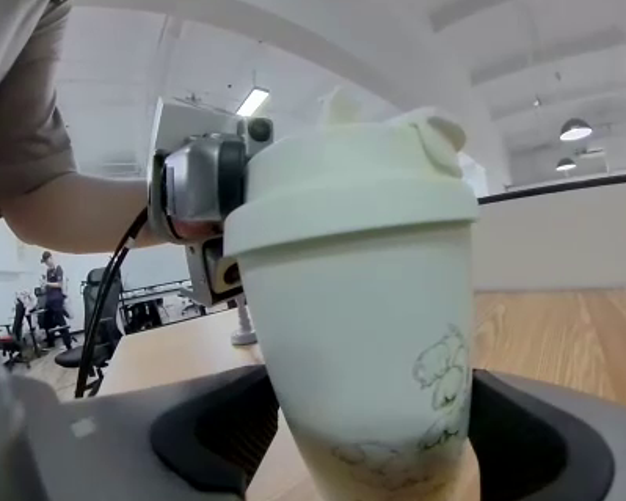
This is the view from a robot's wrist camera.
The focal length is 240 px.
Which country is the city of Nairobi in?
Nairobi is in Kenya.

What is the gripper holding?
A pale green cup with a lid

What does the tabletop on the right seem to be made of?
Wood

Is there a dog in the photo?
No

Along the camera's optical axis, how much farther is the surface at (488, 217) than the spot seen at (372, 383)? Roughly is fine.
Around 452 millimeters.

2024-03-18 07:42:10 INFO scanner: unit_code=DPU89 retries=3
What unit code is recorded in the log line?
DPU89

